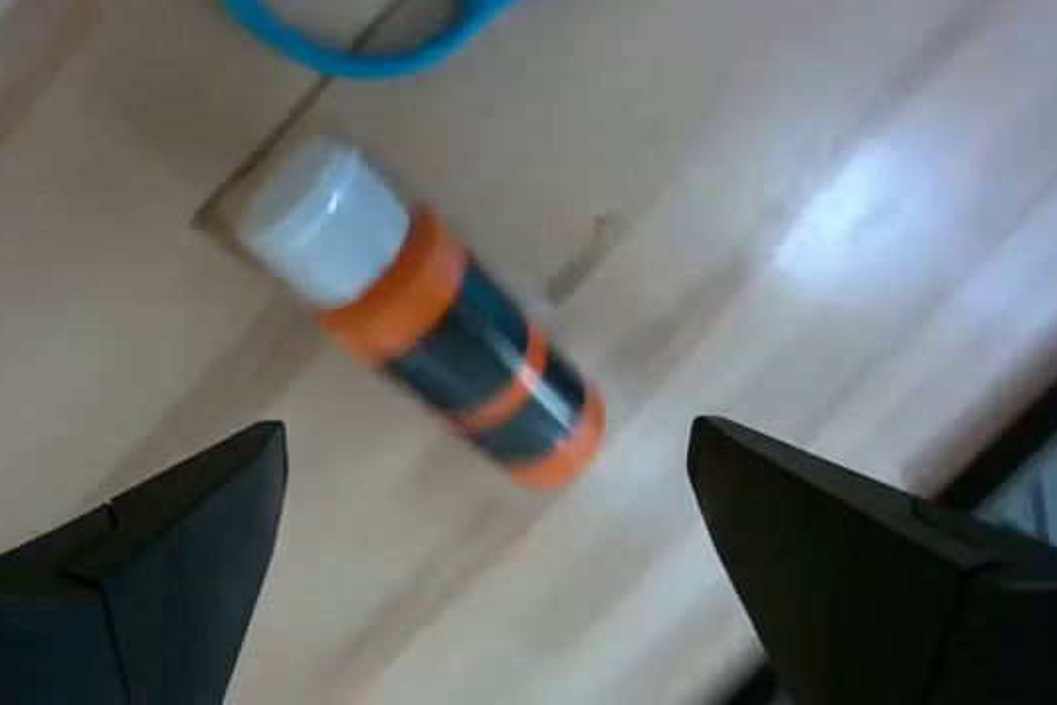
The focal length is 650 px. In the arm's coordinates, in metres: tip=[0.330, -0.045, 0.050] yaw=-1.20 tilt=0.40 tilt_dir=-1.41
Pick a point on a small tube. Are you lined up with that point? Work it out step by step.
Small tube: pixel (418, 337)
Going straight down, the gripper lands at: (435, 371)
Offset right in the image ≈ -0.004 m
Offset up in the image ≈ 0.009 m
Image right, in the arm's axes = (cos(yaw), sin(yaw)) = (cos(-1.20), sin(-1.20)) = (0.362, -0.932)
Image up, in the arm's axes = (-sin(yaw), cos(yaw)) = (0.932, 0.362)
Move = offset right × image right + offset up × image up = -0.004 × (0.362, -0.932) + 0.009 × (0.932, 0.362) = (0.007, 0.007) m
Target = tip + move = (0.330, -0.045) + (0.007, 0.007) = (0.337, -0.038) m
Distance to move = √(0.007² + 0.007²) = 0.010 m
Lined up (within 0.02 m)? 0.010 < 0.02, so yes
